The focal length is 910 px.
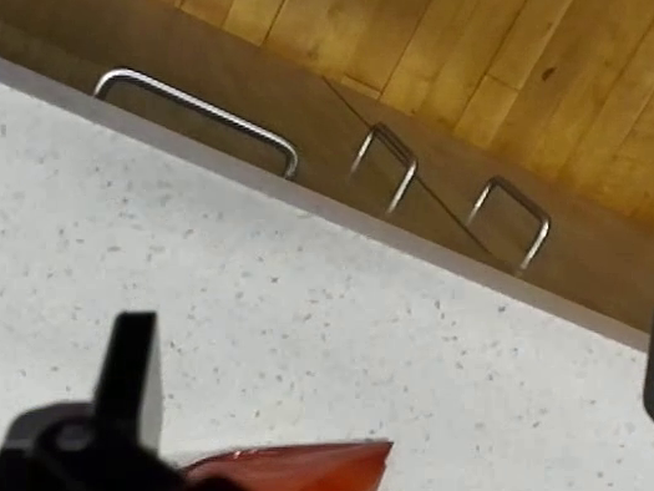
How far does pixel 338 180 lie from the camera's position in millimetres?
497

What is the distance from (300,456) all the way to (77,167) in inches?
5.73

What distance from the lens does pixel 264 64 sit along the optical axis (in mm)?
916

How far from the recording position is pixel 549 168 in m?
1.22

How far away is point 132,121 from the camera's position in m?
0.33

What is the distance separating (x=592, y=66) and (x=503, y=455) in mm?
884

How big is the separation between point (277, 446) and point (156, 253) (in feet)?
0.32

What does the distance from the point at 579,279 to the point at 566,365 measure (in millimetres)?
215

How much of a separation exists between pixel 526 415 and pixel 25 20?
1.206ft

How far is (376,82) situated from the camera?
113.7 cm

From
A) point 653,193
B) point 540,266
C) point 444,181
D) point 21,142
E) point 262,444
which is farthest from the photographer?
point 653,193

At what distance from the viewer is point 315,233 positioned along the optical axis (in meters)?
0.34

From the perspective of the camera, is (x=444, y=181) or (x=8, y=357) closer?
(x=8, y=357)

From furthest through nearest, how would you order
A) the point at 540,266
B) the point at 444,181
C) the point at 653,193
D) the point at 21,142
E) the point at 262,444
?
the point at 653,193, the point at 444,181, the point at 540,266, the point at 262,444, the point at 21,142

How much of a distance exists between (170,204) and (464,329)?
12.9cm

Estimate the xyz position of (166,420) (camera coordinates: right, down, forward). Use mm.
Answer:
(-64, 69, 356)

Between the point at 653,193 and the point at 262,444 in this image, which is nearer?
the point at 262,444

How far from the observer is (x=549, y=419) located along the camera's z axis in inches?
15.58

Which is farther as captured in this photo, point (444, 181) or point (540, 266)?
point (444, 181)

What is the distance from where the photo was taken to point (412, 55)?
1136 millimetres

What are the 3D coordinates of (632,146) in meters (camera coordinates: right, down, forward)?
(0.389, -0.128, 1.228)

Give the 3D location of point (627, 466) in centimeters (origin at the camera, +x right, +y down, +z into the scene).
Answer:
(12.9, 9.6, 41.4)

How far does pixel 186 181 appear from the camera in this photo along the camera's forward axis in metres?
0.32
